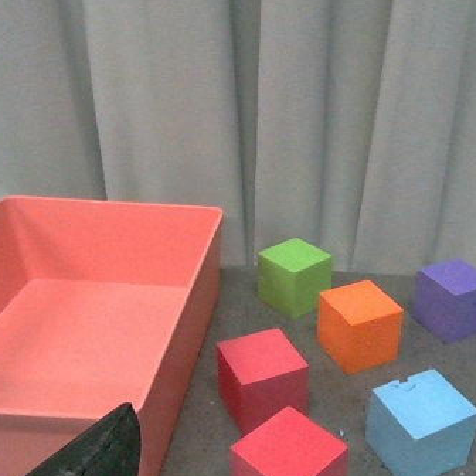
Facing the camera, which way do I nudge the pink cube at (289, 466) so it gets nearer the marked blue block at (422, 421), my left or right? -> left
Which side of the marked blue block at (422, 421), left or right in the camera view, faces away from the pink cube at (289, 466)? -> right
